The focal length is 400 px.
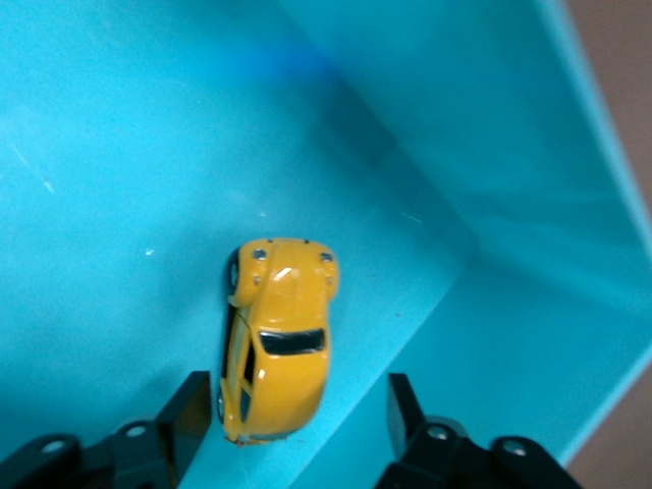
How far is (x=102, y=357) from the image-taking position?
17.7cm

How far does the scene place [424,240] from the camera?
0.774 ft

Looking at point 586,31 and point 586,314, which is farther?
point 586,31

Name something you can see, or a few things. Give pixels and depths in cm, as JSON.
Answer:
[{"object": "car", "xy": [277, 336], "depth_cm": 15.0}]

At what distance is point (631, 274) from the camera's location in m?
0.161

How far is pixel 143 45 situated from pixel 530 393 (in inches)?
9.16

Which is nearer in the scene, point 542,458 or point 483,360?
point 542,458

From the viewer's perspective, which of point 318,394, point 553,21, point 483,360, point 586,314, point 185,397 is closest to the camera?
point 553,21

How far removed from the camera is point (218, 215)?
0.590 feet

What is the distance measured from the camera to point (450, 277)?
10.07 inches

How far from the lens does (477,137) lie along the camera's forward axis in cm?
15.0

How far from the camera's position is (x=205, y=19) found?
0.154m

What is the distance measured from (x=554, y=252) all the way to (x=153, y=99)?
19.2 cm

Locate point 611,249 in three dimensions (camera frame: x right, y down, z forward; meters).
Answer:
(0.111, 0.001, 0.154)

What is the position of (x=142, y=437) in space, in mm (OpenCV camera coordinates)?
(-52, 53, 108)

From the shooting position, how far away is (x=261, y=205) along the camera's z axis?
18.7 cm

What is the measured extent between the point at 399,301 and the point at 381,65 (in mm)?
140

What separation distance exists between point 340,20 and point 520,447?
14.9 cm
